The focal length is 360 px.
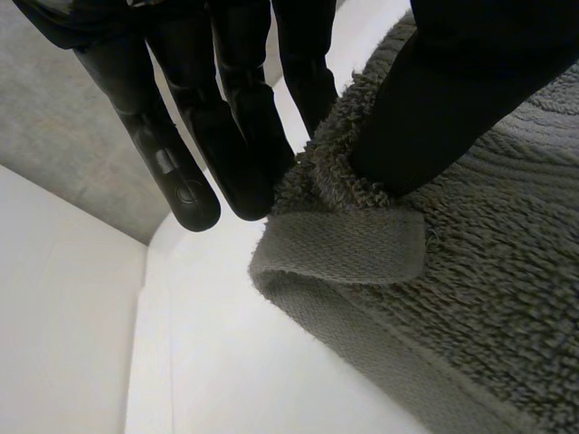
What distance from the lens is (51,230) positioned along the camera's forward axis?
499mm

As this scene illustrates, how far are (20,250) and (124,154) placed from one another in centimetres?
22.5

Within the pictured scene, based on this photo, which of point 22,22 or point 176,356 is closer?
point 176,356

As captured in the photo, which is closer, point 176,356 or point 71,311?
point 176,356

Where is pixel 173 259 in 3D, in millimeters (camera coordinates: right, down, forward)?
(-163, 54, 493)

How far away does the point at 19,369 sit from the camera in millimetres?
308

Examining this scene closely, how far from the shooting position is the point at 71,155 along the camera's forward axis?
0.569 metres

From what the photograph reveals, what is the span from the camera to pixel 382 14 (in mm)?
429

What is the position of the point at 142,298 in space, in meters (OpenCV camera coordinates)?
(-0.206, 0.110, 0.492)

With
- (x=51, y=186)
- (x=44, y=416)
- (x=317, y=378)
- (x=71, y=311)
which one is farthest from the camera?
(x=51, y=186)

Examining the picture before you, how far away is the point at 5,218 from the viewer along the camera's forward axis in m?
0.462

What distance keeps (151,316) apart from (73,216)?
0.258 metres

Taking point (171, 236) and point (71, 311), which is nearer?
point (71, 311)

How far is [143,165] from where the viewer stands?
607 millimetres

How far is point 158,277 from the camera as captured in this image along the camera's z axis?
0.496 meters

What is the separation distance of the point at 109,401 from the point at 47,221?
301 mm

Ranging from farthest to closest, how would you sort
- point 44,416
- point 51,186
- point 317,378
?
point 51,186 → point 44,416 → point 317,378

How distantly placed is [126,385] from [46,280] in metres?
0.162

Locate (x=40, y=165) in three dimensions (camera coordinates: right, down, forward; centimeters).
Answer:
(-39.9, -8.6, 56.1)

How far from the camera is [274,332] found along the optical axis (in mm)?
247

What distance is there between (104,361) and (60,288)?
0.111 m

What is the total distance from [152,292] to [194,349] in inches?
7.70

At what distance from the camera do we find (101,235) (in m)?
0.575
